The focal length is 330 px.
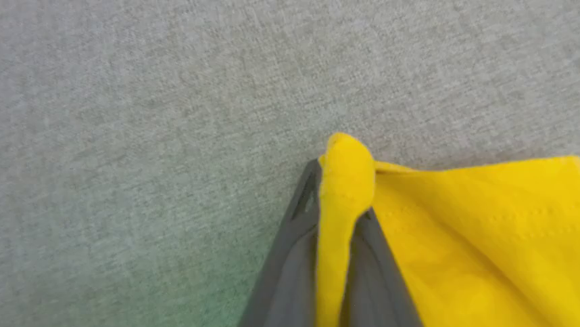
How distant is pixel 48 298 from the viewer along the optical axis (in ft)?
0.317

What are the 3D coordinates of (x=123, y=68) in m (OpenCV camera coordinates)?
(-0.049, -0.028, 0.099)

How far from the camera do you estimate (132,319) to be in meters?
0.094

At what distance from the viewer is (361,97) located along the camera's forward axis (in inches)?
3.58

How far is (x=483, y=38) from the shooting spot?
3.49 inches

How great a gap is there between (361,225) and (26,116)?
0.333 ft

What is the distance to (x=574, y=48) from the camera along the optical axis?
3.37 inches

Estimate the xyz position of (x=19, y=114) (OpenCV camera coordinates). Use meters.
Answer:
(-0.080, -0.015, 0.101)

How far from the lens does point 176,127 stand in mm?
95

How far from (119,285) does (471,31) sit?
122mm

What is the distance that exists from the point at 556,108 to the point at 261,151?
0.277 ft

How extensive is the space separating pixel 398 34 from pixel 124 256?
0.324ft

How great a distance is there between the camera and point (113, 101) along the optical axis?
9.8 centimetres

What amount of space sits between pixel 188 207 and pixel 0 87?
0.070 metres

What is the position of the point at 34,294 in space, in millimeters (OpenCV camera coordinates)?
(-71, 36, 97)

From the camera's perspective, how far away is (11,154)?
10.0 centimetres

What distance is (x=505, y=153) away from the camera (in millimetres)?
86
